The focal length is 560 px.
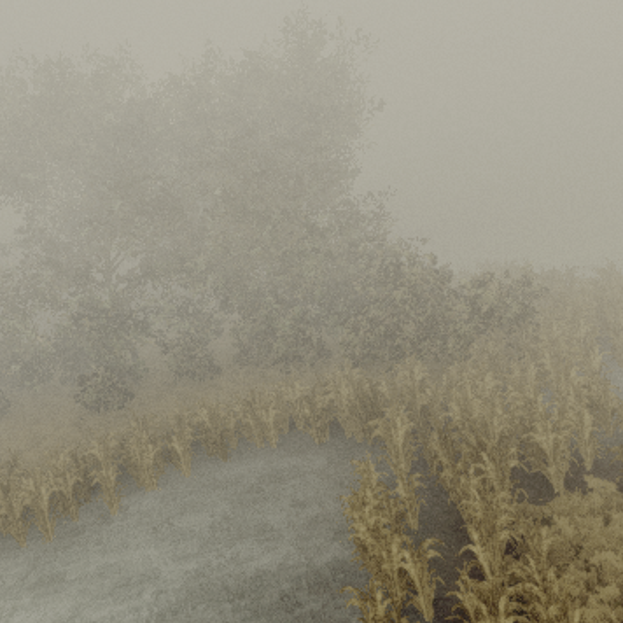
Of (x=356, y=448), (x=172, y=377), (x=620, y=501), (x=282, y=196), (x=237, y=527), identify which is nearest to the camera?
(x=620, y=501)

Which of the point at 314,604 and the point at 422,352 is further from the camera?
the point at 422,352

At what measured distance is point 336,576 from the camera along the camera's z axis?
37.5ft

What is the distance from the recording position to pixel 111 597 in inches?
459

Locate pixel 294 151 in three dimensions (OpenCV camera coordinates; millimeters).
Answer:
(-945, -7430, 25819)

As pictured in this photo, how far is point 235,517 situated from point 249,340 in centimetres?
1372

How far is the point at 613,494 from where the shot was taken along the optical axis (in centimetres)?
1248

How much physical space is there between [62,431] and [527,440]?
17.3 m

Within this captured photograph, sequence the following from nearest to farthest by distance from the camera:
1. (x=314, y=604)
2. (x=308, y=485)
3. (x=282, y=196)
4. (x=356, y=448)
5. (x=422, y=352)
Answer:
(x=314, y=604) → (x=308, y=485) → (x=356, y=448) → (x=422, y=352) → (x=282, y=196)

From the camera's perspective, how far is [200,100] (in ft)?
87.2

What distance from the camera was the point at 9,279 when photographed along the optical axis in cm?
2833

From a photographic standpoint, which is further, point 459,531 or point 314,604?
point 459,531

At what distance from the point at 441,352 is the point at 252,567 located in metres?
12.8

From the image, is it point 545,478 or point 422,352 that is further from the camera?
point 422,352

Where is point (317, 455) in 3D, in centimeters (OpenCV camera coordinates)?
(4, 430, 1719)

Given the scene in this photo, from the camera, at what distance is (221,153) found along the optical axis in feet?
78.3

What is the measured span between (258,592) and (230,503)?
4013mm

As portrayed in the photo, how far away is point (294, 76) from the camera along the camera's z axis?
2719cm

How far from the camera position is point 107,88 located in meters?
27.1

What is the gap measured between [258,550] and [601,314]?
17.5 metres

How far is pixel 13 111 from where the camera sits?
24.9 m

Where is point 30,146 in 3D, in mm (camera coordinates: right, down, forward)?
(-13407, -7925, 24633)
